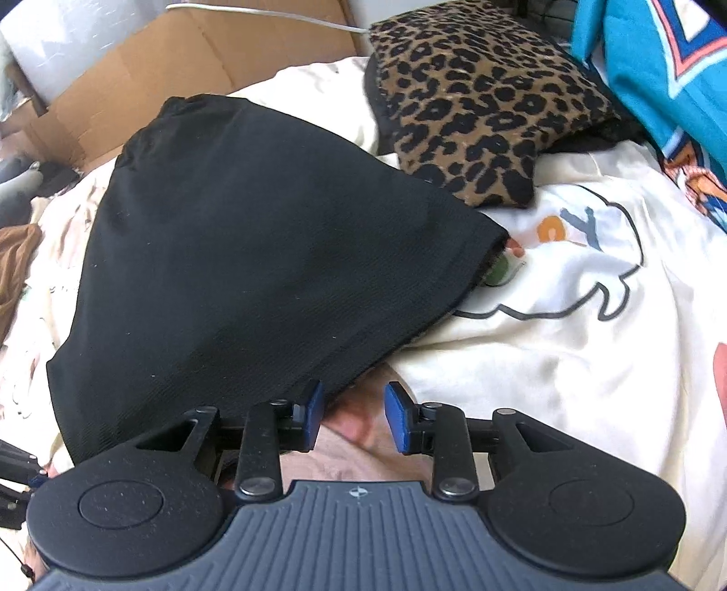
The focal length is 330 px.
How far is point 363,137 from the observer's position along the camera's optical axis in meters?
0.279

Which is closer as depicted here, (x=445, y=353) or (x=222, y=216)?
(x=445, y=353)

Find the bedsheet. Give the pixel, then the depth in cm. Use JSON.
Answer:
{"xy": [559, 364], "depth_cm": 16.0}

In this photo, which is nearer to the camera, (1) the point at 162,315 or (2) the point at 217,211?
(1) the point at 162,315

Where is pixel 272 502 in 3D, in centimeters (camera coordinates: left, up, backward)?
(1.6, -3.6, -5.3)

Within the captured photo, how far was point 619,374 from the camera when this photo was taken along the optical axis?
143 millimetres

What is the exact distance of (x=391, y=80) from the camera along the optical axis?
241mm

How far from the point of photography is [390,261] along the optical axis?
20.2 centimetres

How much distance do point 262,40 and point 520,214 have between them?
0.483m

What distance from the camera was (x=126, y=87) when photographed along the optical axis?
44.7 centimetres

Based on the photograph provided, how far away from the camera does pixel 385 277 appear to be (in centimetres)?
19.9

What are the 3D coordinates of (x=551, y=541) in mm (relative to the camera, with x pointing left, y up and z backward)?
(-31, -38, -38)

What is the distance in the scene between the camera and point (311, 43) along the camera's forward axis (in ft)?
1.315

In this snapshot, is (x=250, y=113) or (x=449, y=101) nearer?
(x=449, y=101)

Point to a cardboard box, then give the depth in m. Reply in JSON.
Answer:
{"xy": [191, 59], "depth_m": 0.415}

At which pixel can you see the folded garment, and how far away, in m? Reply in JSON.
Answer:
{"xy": [255, 255], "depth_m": 0.230}

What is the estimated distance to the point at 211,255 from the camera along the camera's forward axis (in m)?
0.242

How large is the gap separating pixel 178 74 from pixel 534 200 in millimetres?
620

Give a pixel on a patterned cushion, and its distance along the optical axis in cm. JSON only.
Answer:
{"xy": [486, 105], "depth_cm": 21.8}

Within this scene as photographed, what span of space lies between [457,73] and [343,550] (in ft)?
0.996

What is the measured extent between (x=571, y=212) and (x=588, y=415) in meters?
0.139

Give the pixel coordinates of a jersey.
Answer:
(654, 73)
